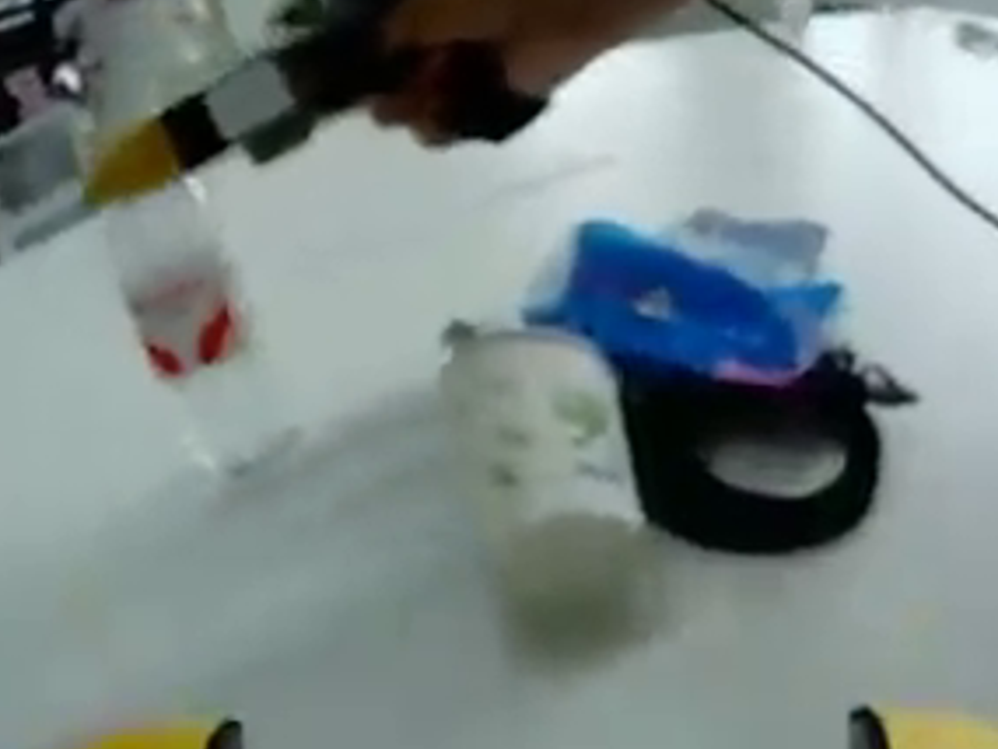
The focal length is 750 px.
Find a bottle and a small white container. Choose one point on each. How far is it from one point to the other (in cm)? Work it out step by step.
Bottle: pixel (166, 253), depth ≈ 27.8 cm
Small white container: pixel (534, 400), depth ≈ 24.7 cm
Difference across the image ≈ 16.3 cm
Depth difference = 27.8 − 24.7 = 3.1 cm
Total distance = √(difference across the image² + depth difference²) = √(16.3² + 3.1²) = 16.6 cm
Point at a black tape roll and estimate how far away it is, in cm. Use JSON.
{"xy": [681, 418], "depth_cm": 30.7}
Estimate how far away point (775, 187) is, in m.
0.553
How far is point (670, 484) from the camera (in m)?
0.281
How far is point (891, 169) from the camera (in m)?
0.560
